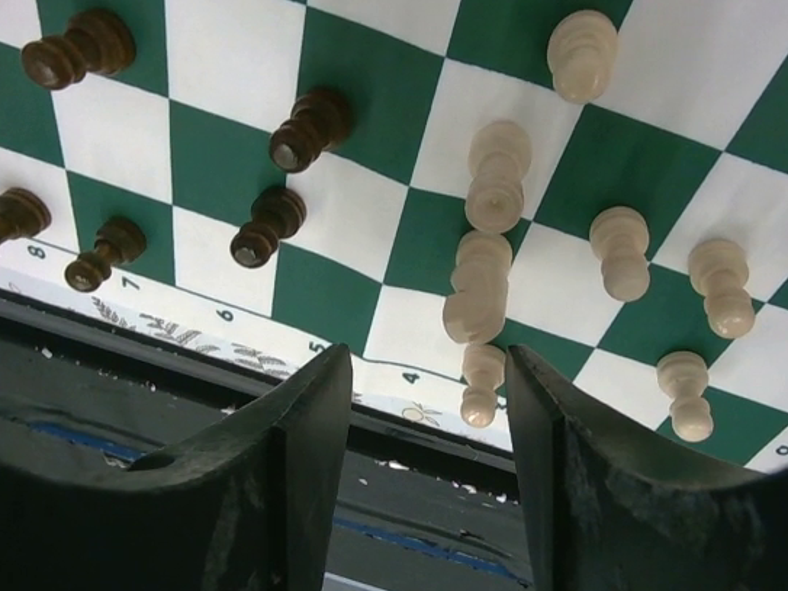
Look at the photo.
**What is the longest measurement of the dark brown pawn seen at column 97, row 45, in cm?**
2.7 cm.

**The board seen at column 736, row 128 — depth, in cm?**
13.9 cm.

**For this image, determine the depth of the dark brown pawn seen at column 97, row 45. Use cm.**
14.5 cm.

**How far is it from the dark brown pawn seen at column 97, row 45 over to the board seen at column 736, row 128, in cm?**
16.3 cm.

